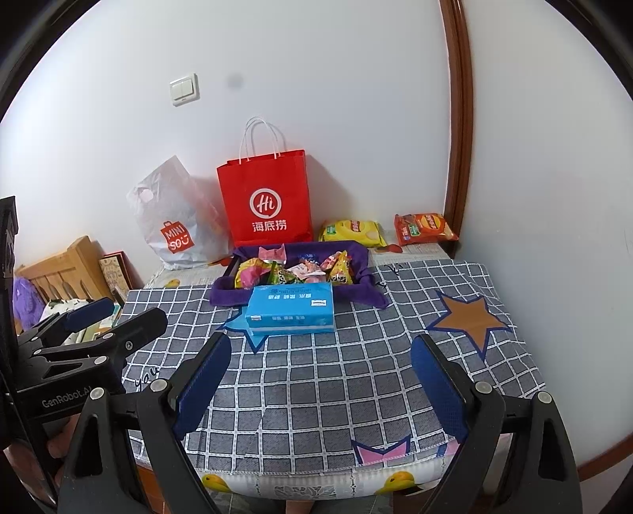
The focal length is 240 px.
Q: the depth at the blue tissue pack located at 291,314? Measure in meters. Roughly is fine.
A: 0.41
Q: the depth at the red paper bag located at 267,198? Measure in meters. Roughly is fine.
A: 0.60
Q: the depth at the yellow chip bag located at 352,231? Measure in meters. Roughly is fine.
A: 0.69
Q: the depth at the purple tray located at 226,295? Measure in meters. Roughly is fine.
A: 0.49
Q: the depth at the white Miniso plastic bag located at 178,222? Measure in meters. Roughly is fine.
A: 0.57
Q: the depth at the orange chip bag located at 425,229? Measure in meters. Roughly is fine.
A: 0.69
